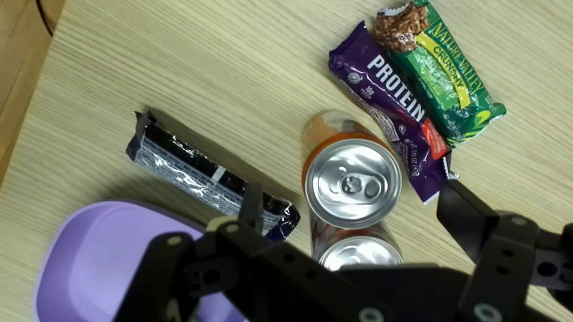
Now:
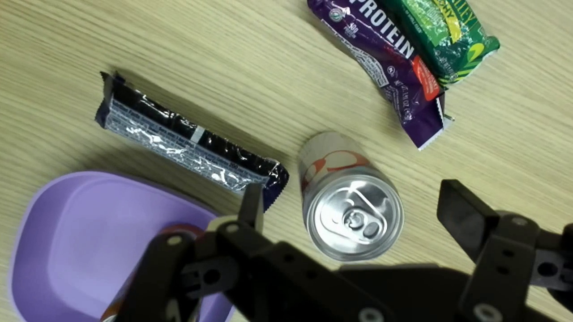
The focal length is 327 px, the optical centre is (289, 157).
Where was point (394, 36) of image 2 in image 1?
[406, 100]
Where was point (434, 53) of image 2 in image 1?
[443, 117]
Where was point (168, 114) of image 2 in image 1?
[193, 153]
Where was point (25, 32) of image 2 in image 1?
[71, 71]
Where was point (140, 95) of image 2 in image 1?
[170, 135]
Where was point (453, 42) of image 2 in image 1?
[461, 108]
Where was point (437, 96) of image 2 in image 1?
[444, 155]
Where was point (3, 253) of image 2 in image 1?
[30, 265]
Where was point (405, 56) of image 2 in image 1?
[416, 119]
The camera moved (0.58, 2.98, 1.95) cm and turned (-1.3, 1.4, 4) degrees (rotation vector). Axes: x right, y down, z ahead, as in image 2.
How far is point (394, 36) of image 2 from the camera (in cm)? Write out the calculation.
In image 1: (406, 100)
Lens distortion: small
With the camera's turn undone = (406, 100) rotated by (1.3, -1.4, -4) degrees = (393, 85)
Shift in y = 85 - 36 = 49 px
Pixels from centre = 85 - 157 = -72 px
Depth = (focal length * move down - pixels from centre * move ahead) / shift = (327 * 2.98 - (-72) * 1.95) / 49 = (974.46 - (-140.4)) / 49 = 1114.86 / 49 = 22.8 cm
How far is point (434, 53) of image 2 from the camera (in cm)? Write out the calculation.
In image 1: (443, 117)
Lens distortion: small
With the camera's turn undone = (443, 117) rotated by (1.3, -1.4, -4) degrees = (430, 100)
Shift in y = 100 - 53 = 47 px
Pixels from centre = 100 - 157 = -57 px
Depth = (focal length * move down - pixels from centre * move ahead) / shift = (327 * 2.98 - (-57) * 1.95) / 47 = (974.46 - (-111.15)) / 47 = 1085.61 / 47 = 23.1 cm
